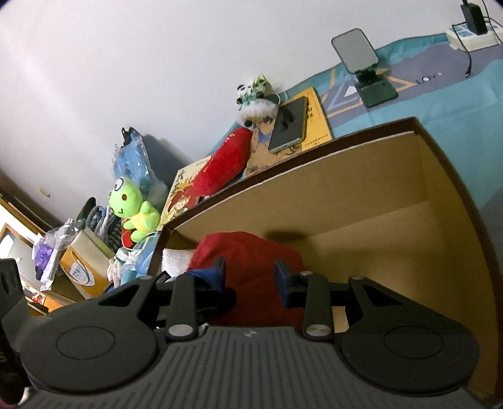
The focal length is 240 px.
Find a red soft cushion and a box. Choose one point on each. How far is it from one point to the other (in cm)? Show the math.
Red soft cushion: at (228, 162), depth ~ 46.7 cm
Box: at (84, 261), depth ~ 57.9 cm
Gap across the image ~ 54.3 cm
Depth gap = 57.9 - 46.7 = 11.2 cm
Distance = sqrt(gap across the image**2 + depth gap**2) = sqrt(54.3**2 + 11.2**2) = 55.4 cm
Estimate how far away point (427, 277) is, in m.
0.160
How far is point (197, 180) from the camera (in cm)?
49.7
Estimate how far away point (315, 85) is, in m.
0.492
